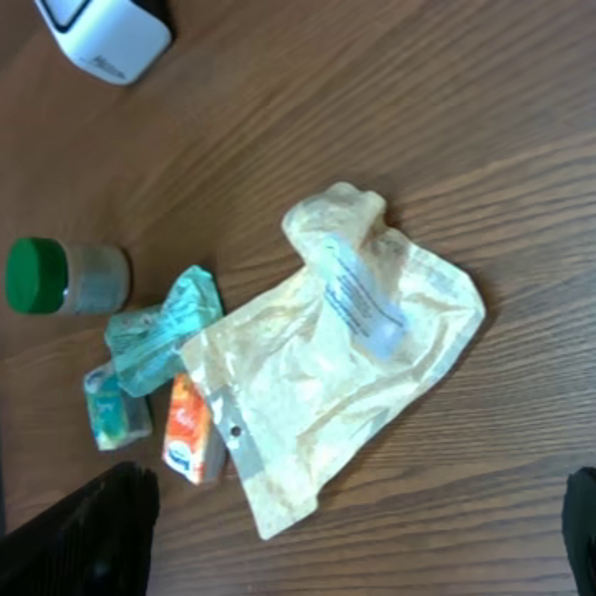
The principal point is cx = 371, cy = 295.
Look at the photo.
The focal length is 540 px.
hey, could you tell me where the white barcode label is compared to the gripper's fingertips? i'd like x, y, z in centimetres, with the camera's axes being x right, y down, z forward.
Answer:
(0.1, -2.3, 21.2)
State the position of the jar lid relative to the fingertips of the gripper as x, y, z values in centimetres, with the camera axes being x right, y down, z forward.
Answer:
(-27.4, -5.4, 34.0)
State the position of the packet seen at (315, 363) relative to the fingertips of the gripper as x, y, z values in centimetres, with the camera axes being x right, y down, z forward.
Answer:
(-3.4, 0.6, 23.3)
